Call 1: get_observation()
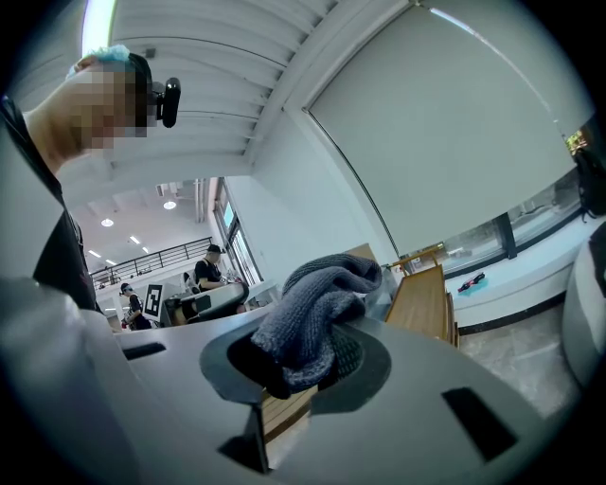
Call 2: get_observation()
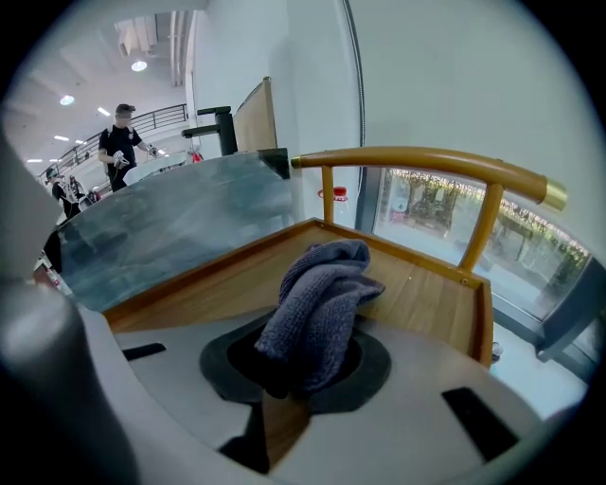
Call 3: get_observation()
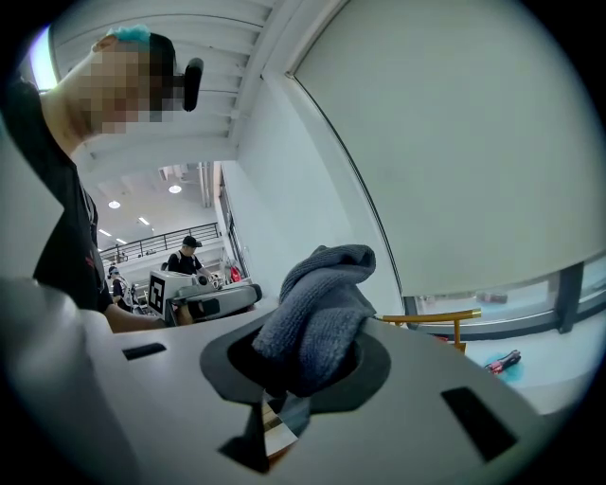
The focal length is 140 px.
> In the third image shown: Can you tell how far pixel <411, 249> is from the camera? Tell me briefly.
About 59.3cm from the camera.
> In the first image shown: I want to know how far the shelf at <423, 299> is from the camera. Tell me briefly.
Maybe 55.5cm.
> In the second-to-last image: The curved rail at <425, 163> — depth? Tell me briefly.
It's roughly 11.3cm from the lens.
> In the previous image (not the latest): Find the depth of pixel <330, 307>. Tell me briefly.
Roughly 7.6cm from the viewpoint.
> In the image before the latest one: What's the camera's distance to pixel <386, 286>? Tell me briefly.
Somewhere near 13.6cm.
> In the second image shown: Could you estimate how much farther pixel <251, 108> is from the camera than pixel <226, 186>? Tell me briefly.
Something like 12.1cm.
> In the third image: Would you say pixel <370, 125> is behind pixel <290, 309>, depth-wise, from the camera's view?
Yes.
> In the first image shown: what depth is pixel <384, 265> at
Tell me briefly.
I'd say 96.0cm.
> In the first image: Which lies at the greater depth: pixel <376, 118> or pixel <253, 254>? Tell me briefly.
The more distant is pixel <253, 254>.
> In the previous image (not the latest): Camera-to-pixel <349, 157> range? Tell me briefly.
I'd say 18.1cm.
